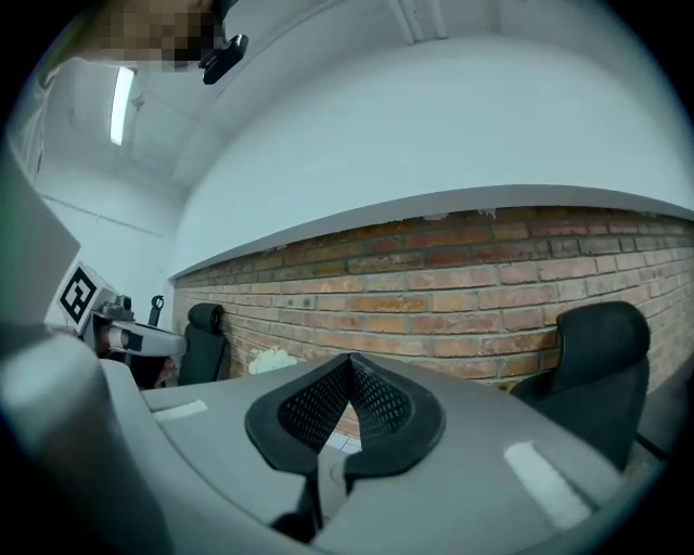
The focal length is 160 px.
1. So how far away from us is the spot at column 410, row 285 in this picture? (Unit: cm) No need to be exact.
It's about 42 cm away.
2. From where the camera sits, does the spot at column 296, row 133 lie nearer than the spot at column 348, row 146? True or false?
False.
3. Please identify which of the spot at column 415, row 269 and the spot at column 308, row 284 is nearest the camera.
Should be the spot at column 415, row 269.
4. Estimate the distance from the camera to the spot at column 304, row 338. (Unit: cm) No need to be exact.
The spot at column 304, row 338 sits about 55 cm away.
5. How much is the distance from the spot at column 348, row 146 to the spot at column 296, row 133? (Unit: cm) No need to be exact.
Somewhere around 41 cm.
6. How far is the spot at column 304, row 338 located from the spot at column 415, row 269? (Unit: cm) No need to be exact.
It comes to 44 cm.
